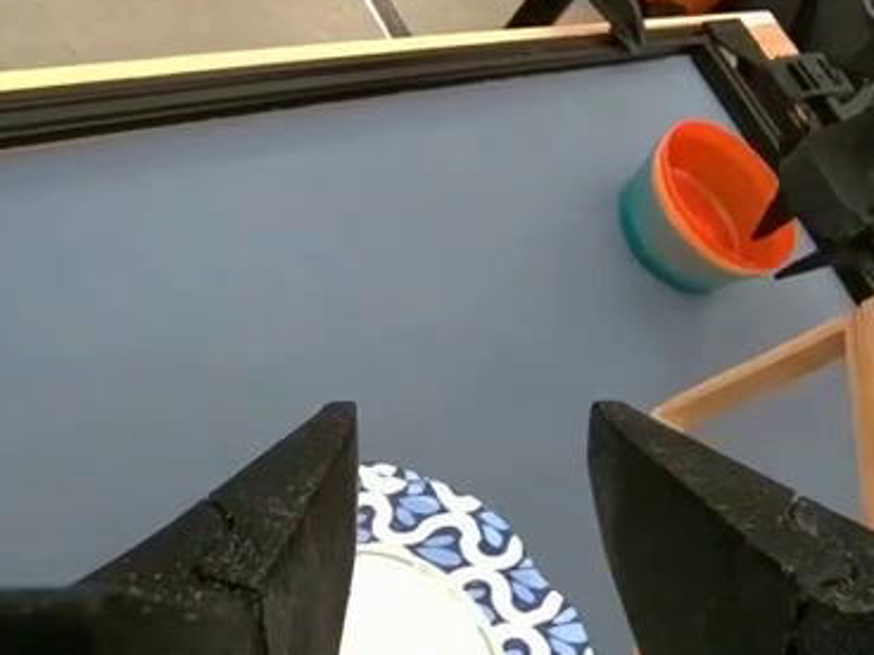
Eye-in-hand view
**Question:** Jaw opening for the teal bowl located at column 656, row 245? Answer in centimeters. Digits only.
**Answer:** 11.2

